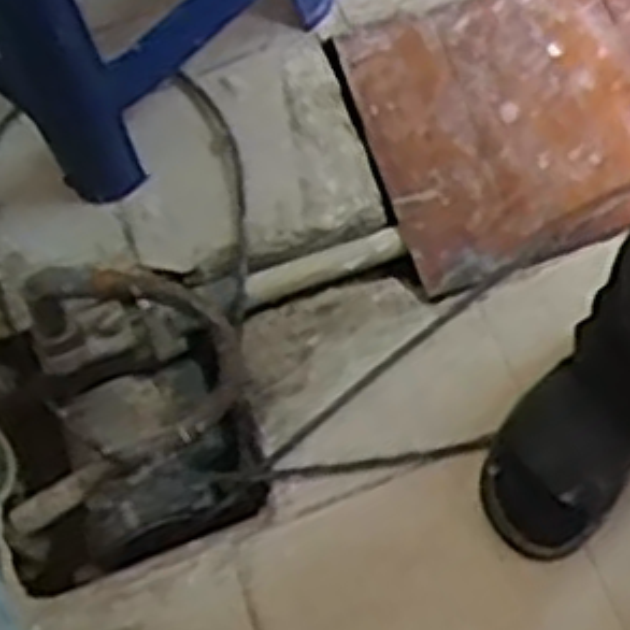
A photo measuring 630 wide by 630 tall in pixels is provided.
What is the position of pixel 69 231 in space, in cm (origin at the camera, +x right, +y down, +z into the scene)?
(-24.2, -8.4, 130.8)

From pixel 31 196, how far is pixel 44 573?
36.3 cm

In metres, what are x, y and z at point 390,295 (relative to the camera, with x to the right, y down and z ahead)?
(0.075, -0.020, 1.289)

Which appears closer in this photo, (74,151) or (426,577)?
(426,577)

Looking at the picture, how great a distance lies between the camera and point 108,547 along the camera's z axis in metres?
1.235

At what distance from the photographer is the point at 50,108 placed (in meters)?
1.254

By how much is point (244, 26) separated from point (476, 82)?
0.258 m

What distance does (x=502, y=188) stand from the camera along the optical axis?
52.44 inches

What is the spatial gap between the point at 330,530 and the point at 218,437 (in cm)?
13.3

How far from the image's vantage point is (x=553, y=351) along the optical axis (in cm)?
122.4

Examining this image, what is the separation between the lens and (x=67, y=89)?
122.8cm

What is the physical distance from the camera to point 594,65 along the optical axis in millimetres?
1380

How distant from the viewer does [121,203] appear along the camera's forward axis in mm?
1321

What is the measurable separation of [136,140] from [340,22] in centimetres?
26.3

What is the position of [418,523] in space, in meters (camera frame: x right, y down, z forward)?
(0.094, 0.186, 1.193)

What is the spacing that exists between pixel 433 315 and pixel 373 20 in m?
0.356

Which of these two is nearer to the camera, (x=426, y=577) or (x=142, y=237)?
(x=426, y=577)

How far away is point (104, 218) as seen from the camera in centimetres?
131.4

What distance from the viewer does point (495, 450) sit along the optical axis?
115.0cm

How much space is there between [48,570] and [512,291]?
504 mm

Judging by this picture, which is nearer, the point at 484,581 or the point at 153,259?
the point at 484,581
